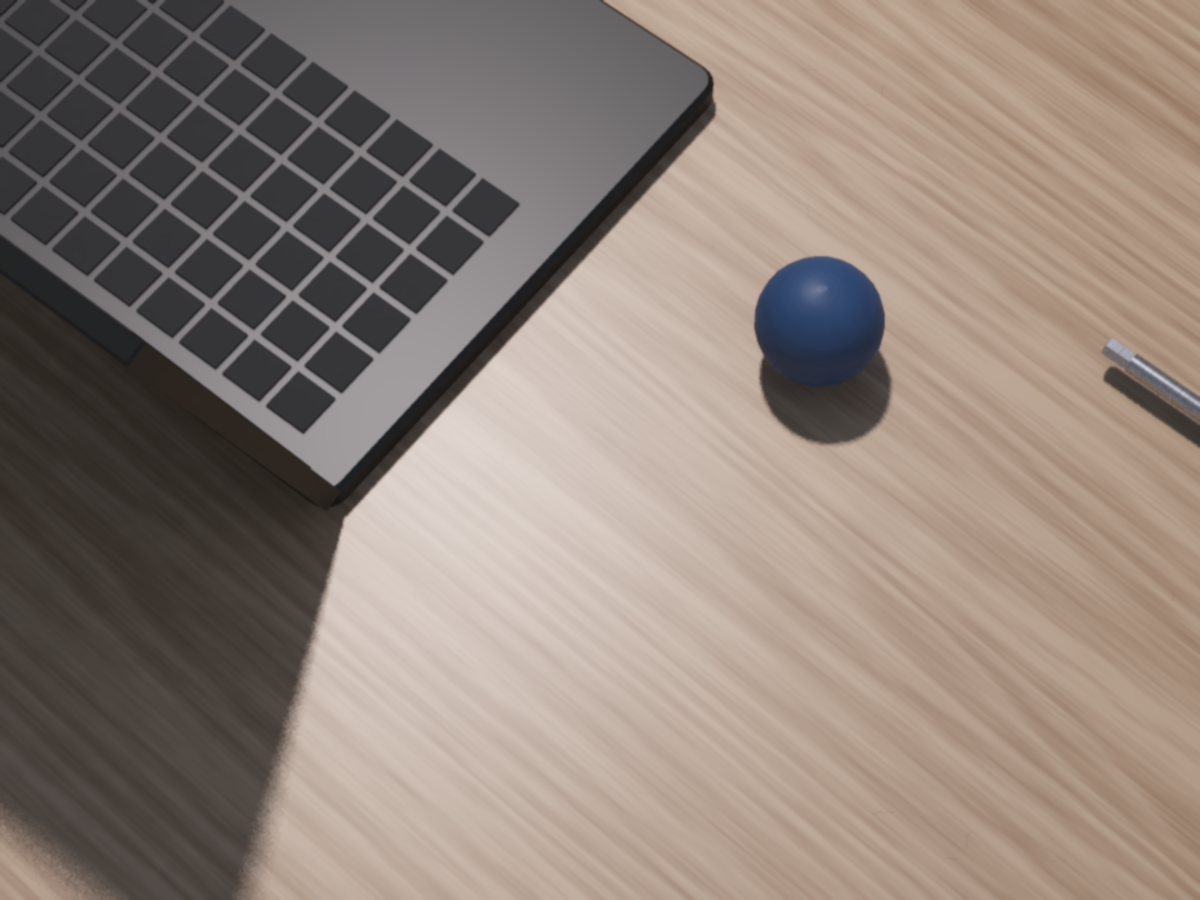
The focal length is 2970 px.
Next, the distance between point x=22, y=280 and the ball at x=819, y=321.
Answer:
approx. 0.278 metres
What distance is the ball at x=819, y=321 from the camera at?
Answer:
approx. 0.950 metres
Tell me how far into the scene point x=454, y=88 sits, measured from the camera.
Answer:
approx. 1.024 metres
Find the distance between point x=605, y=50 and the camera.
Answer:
approx. 1.031 metres
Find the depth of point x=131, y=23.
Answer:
approx. 1.035 metres
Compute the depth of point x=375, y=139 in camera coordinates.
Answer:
approx. 1.014 metres
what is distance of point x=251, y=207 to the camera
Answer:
approx. 1.000 metres
